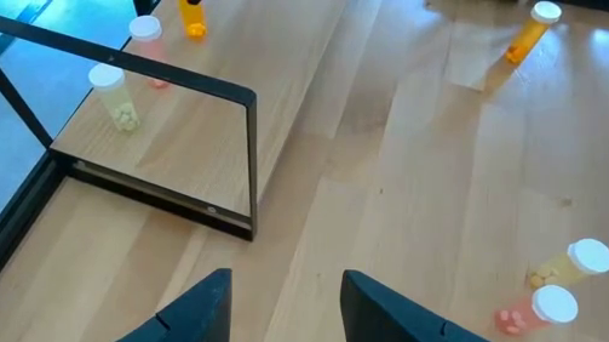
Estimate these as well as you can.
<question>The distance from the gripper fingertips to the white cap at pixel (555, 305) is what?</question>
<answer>27 cm</answer>
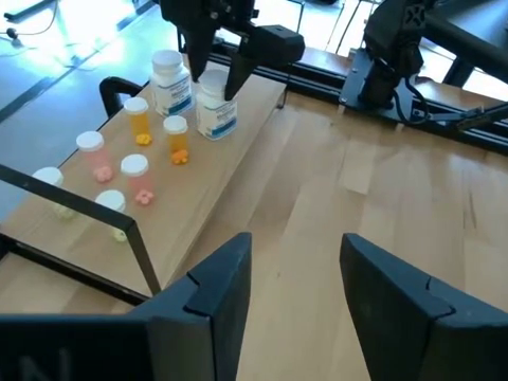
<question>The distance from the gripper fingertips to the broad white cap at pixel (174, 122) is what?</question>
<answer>33 cm</answer>
